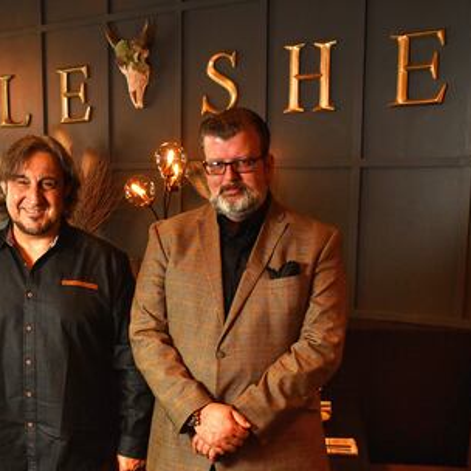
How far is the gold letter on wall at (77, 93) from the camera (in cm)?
450.8
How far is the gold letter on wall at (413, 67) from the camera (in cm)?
332.4
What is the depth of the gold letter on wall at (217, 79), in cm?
390.6
